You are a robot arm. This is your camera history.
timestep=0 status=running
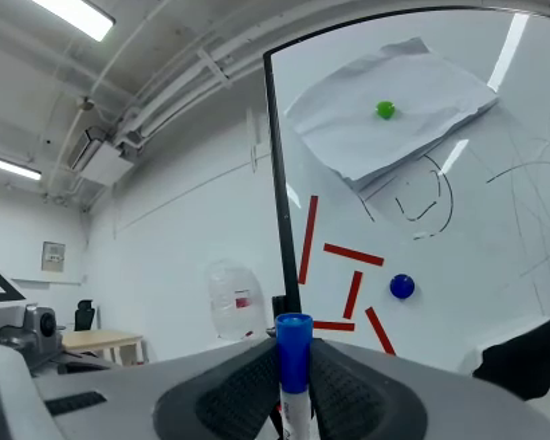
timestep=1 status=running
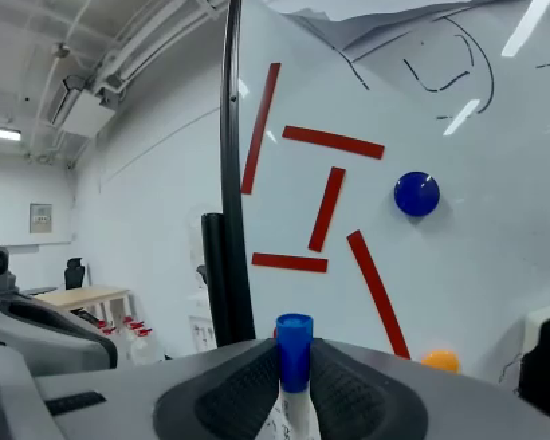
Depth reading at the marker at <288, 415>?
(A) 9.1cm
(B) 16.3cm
A
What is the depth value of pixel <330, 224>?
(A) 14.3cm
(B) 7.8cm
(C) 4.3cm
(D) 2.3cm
A
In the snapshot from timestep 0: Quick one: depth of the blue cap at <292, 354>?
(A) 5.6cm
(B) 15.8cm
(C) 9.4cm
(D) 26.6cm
C
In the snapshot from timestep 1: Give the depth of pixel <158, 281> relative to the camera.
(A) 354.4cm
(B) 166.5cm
B
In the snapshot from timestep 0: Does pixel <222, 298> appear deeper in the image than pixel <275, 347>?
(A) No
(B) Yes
B
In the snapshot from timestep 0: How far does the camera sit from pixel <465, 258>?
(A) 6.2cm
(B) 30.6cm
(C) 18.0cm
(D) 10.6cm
C
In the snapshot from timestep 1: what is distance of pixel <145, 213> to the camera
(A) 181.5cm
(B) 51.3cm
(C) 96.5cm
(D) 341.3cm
A
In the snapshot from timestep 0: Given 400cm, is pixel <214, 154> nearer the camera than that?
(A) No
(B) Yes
B
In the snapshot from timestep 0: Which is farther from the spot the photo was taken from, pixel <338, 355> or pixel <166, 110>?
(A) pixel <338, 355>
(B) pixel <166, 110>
B
